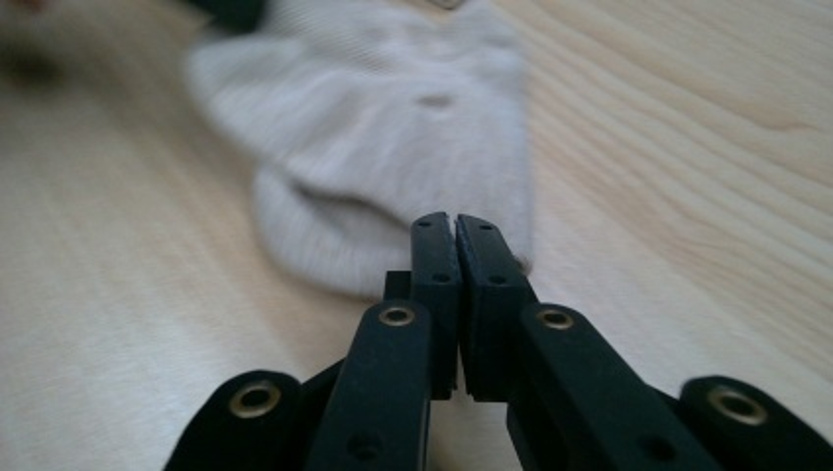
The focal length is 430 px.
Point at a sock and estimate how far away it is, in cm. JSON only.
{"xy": [366, 93], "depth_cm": 13.3}
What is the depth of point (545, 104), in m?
0.15
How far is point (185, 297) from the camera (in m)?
0.11
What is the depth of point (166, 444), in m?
0.09
